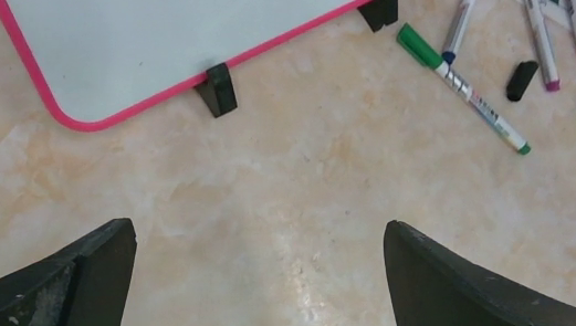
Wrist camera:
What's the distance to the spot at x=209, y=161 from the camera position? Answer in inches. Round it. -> 12in
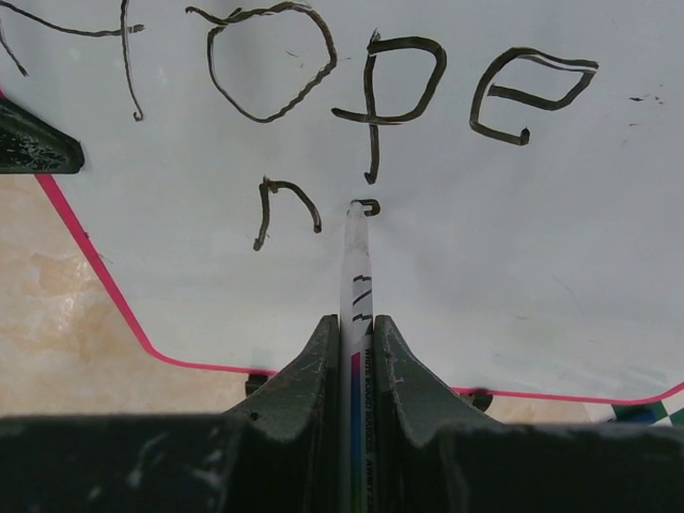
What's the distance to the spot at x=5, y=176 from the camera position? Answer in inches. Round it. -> 12in
